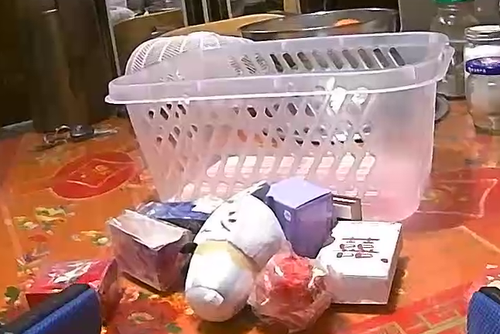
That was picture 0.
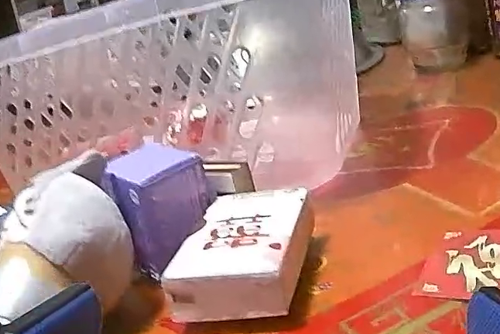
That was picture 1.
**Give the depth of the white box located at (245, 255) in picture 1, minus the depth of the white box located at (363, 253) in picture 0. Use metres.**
-0.138

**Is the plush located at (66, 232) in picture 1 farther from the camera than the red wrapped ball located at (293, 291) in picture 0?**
nope

